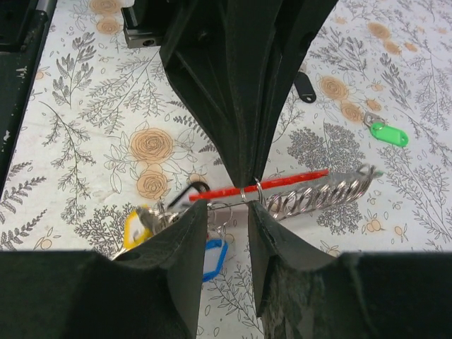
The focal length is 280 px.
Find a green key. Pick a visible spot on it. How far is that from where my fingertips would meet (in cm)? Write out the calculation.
Where the fingertips would meet: pixel (227, 207), depth ≈ 14.9 cm
Green key: pixel (393, 135), depth ≈ 32.0 cm
Forward = object depth − fingertip depth = 32.0 − 14.9 = 17.1 cm
Right of the fingertips ≈ 19.3 cm
Down from the fingertips ≈ -6.1 cm
Straight-line distance = √(forward² + right² + down²) = √(17.1² + 19.3² + (-6.1)²) = 26.5 cm
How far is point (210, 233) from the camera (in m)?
0.23
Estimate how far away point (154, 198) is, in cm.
23.5
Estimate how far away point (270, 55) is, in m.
0.11
